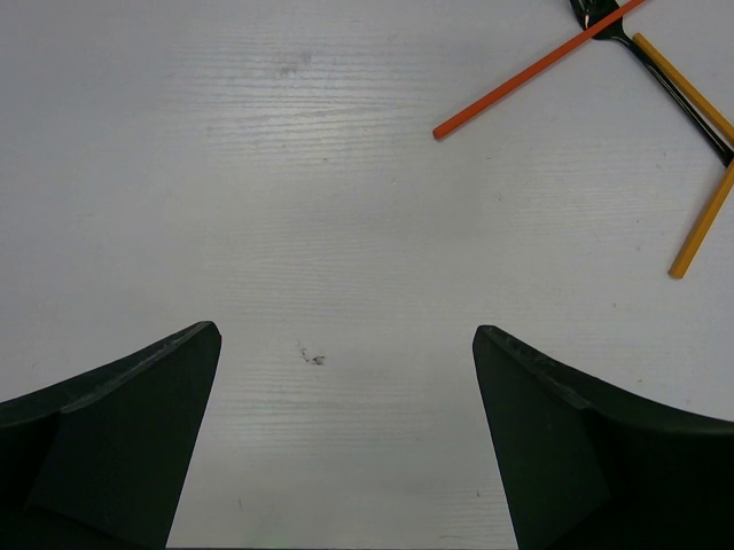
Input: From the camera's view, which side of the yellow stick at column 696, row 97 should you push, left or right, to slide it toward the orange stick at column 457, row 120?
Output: right
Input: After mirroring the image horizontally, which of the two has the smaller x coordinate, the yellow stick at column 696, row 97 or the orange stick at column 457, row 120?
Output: the yellow stick
